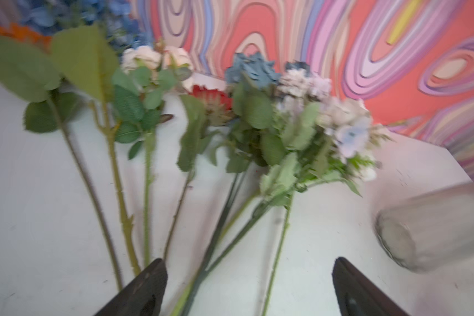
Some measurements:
Input: I want to touch the big leaf located at x=86, y=59. How should I move, in my own frame (cm)? Round it. Reply in plain English.
Output: Should be 23 centimeters to the left, 9 centimeters up and 24 centimeters forward.
Input: I want to touch the thin stem located at x=62, y=126. How should I move, in my own frame (cm)? Round it. Reply in plain English.
Output: Should be 26 centimeters to the left, 2 centimeters up and 19 centimeters forward.
Input: I want to touch the orange bloom located at x=29, y=33. How should I move, in my own frame (cm)? Round it. Reply in plain English.
Output: Should be 30 centimeters to the left, 12 centimeters up and 25 centimeters forward.
